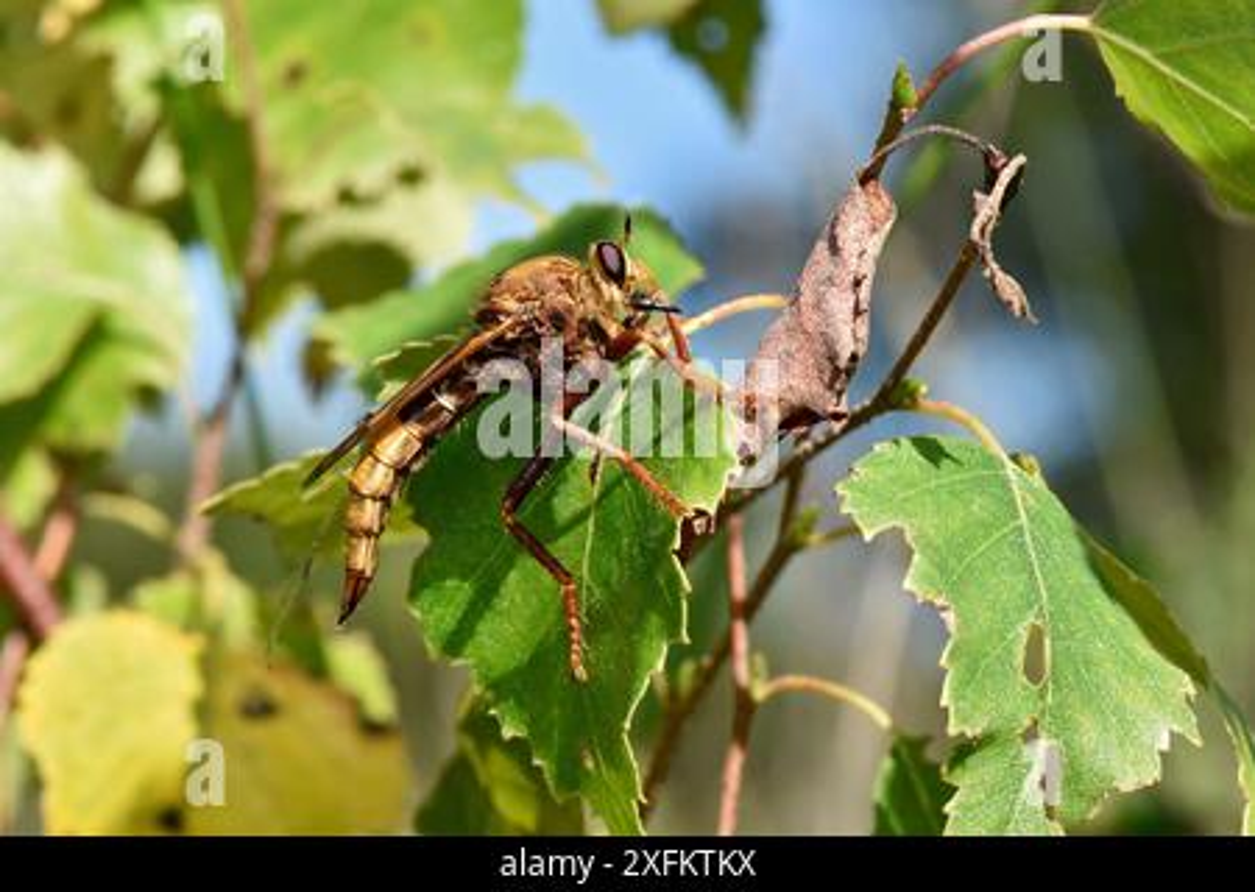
What would the robber fly measure tip to tip in m? Answer in a sentence.
I'd put the robber fly at 0.025 meters.

Give me the direct distance from the dried brown curled leaf located at (821, 324) to the sunlit leaf located at (528, 600). (in m) Answer in a sentence.
I get 0.022 meters.

what is distance of the robber fly to the camera
(in m) Answer in a sentence.
The camera is 0.161 meters from the robber fly.

Which one's further back, the dried brown curled leaf located at (821, 324) or the thin branch located at (723, 650)? Answer in a sentence.
The thin branch, it's more distant.

